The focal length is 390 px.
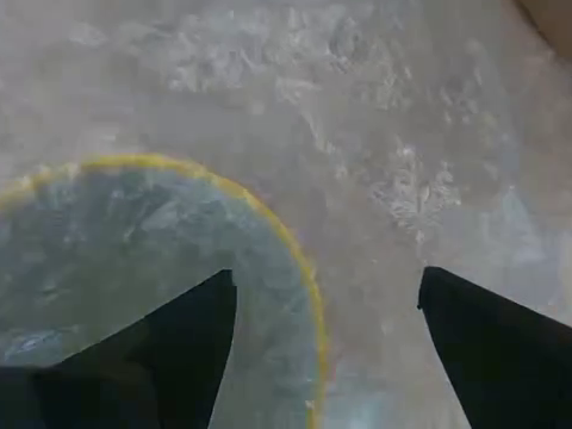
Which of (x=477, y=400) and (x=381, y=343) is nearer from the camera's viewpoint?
(x=477, y=400)

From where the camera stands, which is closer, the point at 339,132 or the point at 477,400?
the point at 477,400

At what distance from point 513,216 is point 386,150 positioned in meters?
0.090

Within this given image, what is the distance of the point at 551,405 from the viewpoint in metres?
0.060

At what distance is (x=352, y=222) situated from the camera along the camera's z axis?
207mm

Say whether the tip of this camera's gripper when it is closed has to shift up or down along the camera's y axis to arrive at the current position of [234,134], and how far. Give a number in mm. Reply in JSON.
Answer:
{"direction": "up", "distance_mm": 60}

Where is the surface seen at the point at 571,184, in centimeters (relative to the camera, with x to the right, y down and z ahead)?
(18.1, -1.9, 24.1)

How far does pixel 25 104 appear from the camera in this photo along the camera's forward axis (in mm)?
178

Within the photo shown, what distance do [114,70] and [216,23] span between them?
0.056 meters

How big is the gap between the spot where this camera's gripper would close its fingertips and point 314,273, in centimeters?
9.1

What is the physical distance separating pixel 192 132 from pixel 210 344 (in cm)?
13.4

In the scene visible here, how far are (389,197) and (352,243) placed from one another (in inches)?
1.32

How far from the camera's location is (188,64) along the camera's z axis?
195 millimetres

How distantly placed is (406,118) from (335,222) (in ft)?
0.241

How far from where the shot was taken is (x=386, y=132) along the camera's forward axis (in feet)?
0.705

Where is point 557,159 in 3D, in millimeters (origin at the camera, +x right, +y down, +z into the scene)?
(171, -35, 240)

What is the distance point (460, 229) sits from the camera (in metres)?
0.221

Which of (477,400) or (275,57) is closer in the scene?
(477,400)

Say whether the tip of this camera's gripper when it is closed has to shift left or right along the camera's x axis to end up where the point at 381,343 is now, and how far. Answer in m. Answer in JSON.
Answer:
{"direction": "right", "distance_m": 0.039}

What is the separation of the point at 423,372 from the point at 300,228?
0.343 feet

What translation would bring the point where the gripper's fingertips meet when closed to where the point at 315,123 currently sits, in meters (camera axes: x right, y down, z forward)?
(0.003, -0.068, 0.097)

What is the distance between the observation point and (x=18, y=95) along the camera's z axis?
177 millimetres

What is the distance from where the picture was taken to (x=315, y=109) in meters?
0.207

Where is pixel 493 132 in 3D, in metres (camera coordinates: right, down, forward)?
(0.126, -0.049, 0.231)

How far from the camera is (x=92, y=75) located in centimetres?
18.5
